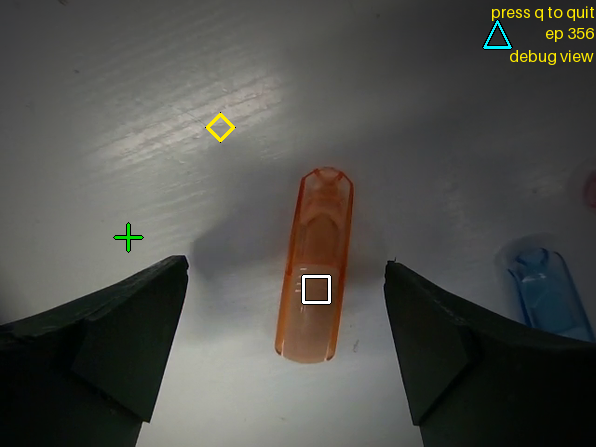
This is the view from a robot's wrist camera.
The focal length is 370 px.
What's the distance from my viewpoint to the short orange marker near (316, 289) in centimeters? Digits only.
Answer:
14.8
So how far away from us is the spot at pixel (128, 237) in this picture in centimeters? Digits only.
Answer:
15.6
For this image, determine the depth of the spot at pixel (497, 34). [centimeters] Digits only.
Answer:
12.4
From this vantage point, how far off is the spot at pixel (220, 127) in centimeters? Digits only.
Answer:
13.8
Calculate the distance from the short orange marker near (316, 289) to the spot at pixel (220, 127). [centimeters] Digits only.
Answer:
7.4
